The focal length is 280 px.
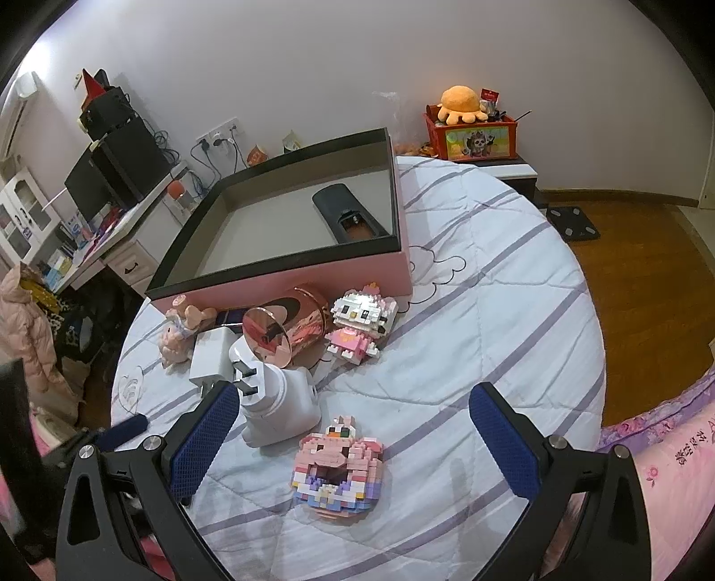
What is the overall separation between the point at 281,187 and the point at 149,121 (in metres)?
1.251

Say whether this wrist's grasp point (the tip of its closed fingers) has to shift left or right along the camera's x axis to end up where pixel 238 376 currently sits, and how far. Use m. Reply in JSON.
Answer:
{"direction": "left", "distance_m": 0.071}

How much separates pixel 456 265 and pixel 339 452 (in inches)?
6.62

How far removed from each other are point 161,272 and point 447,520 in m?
0.368

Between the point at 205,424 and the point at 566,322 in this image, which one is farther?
the point at 566,322

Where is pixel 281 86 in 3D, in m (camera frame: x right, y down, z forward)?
(-0.288, -0.894, 0.827)

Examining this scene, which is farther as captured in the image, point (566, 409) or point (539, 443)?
point (566, 409)

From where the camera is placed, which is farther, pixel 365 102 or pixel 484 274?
pixel 365 102

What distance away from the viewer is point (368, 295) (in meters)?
0.198

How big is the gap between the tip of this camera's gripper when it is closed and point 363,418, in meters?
0.053

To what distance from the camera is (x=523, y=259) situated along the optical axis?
19.9 cm

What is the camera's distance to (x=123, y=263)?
88.0 cm

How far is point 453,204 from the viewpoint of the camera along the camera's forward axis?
0.262 meters

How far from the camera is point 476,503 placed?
4.49 inches

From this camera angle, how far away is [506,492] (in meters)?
0.112

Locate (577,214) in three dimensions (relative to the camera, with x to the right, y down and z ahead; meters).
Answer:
(1.214, -0.497, 1.054)

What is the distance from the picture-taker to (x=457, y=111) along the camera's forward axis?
0.750 metres

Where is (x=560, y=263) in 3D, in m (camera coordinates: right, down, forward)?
(0.179, -0.037, 0.186)

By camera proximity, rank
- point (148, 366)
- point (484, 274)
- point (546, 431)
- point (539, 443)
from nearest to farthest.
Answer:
1. point (539, 443)
2. point (546, 431)
3. point (484, 274)
4. point (148, 366)

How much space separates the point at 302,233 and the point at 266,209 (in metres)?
0.112

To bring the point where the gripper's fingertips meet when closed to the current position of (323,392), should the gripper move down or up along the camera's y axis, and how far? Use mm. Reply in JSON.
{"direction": "down", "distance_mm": 24}

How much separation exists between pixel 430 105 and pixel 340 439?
1.175 meters

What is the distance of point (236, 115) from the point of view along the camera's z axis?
921 mm

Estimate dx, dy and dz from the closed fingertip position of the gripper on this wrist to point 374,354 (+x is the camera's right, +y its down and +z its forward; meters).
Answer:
(0.014, -0.004, 0.056)

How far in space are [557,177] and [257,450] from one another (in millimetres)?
1650

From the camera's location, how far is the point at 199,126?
0.934m

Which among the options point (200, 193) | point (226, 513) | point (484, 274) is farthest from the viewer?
point (200, 193)
